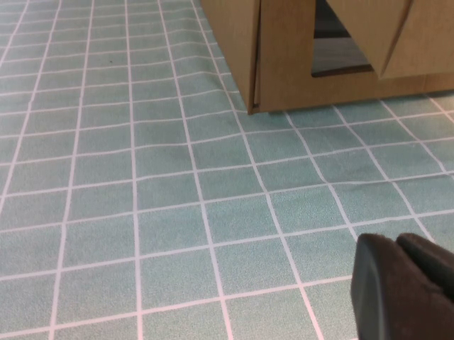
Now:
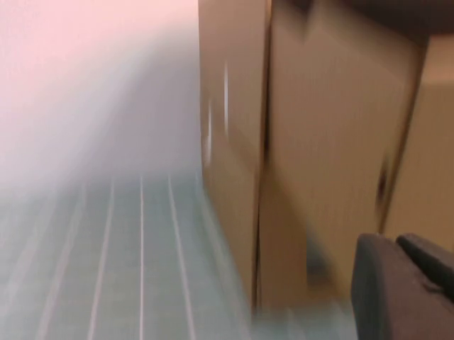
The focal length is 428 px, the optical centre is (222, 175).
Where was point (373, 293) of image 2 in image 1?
on the gripper
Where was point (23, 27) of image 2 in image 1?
out of view
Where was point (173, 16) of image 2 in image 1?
out of view
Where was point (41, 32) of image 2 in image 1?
out of view
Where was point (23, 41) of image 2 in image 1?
out of view
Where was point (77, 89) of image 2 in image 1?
out of view
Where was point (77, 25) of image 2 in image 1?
out of view
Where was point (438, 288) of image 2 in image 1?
on the gripper
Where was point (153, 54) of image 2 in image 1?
out of view
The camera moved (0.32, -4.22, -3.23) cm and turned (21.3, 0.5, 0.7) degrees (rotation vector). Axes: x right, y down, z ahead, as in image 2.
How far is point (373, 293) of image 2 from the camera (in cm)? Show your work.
Match in image 1: it moves with the camera, so can't triangulate
Depth by eye ≈ 9.3 cm
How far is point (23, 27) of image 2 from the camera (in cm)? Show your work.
Match in image 1: out of view, so can't triangulate
Depth by eye ≈ 62.0 cm
